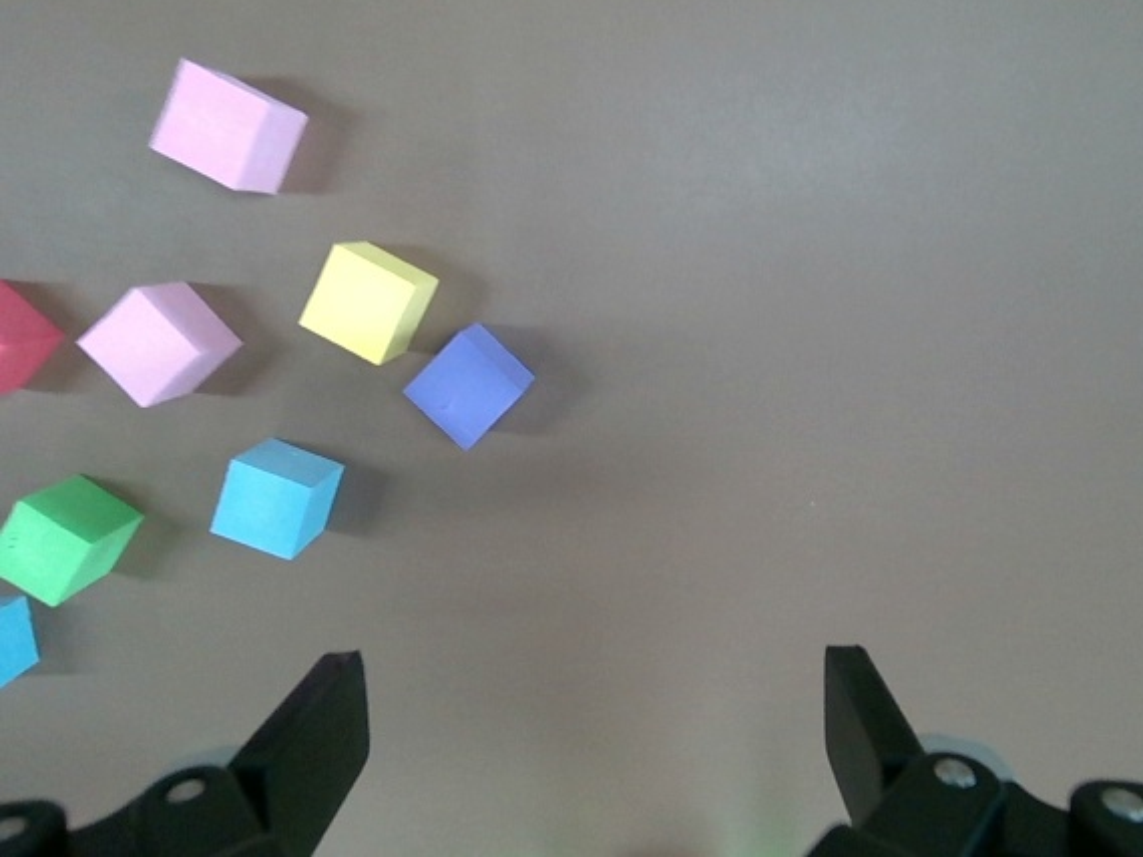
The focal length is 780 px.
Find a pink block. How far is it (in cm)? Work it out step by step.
Location: (221, 125)
Endpoints: (209, 174), (246, 85)
Span in the image = sqrt((246 - 209)^2 + (174 - 85)^2) = 96 px
True span: about 6.3 cm
Depth = focal length * true span / span in the image = 780 * 6.3 / 96 = 51.2 cm
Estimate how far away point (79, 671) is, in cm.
64.7
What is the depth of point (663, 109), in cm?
55.4
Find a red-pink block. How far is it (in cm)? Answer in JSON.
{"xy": [29, 336], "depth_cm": 56.3}
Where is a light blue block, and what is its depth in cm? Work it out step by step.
Location: (278, 486)
Endpoints: (260, 548), (294, 447)
Span in the image = sqrt((294 - 260)^2 + (548 - 447)^2) = 107 px
True span: about 7.8 cm
Depth = focal length * true span / span in the image = 780 * 7.8 / 107 = 56.9 cm
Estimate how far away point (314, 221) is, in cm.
57.3
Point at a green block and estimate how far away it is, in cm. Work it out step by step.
Location: (65, 536)
Endpoints: (14, 509), (109, 569)
Span in the image = sqrt((109 - 14)^2 + (569 - 509)^2) = 112 px
True span: about 8.1 cm
Depth = focal length * true span / span in the image = 780 * 8.1 / 112 = 56.4 cm
